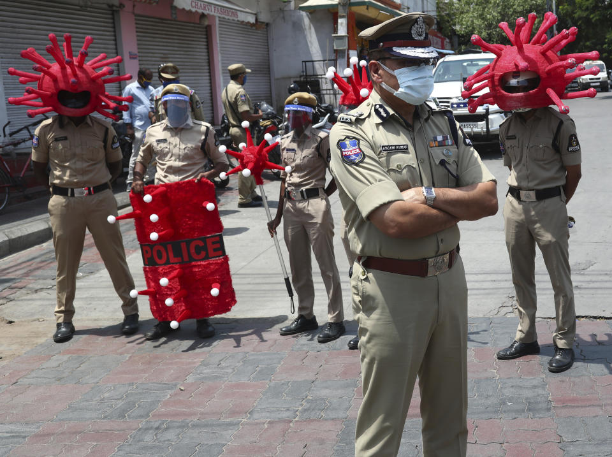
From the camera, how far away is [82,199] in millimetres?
5949

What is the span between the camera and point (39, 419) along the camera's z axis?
4488 mm

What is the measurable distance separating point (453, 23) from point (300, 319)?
45281 mm

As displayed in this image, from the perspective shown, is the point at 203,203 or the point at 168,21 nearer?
the point at 203,203

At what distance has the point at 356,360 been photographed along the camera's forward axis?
5.17 metres

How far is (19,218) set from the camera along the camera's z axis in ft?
33.4

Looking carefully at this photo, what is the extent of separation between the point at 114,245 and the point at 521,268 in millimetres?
3471

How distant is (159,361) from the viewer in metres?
5.43

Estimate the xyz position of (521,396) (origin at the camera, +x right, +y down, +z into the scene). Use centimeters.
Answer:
(136, 106, 438)

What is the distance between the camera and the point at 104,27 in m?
14.8

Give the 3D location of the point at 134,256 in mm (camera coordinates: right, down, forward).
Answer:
(-2139, 350, 8648)

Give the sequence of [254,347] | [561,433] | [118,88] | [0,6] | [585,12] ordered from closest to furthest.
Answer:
[561,433], [254,347], [0,6], [118,88], [585,12]

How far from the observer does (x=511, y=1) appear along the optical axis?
4953cm

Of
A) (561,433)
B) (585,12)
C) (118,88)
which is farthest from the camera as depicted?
(585,12)

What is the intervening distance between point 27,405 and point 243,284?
2.99 metres

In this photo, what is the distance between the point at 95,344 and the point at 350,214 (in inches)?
143

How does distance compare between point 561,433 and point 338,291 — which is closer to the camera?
point 561,433

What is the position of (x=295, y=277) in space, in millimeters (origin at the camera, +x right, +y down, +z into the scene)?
(-90, 420, 5918)

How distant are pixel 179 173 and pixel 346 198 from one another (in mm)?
3282

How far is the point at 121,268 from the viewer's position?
20.4 ft

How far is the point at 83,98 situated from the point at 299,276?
2357mm

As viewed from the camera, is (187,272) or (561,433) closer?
(561,433)

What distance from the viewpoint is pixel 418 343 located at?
9.56ft
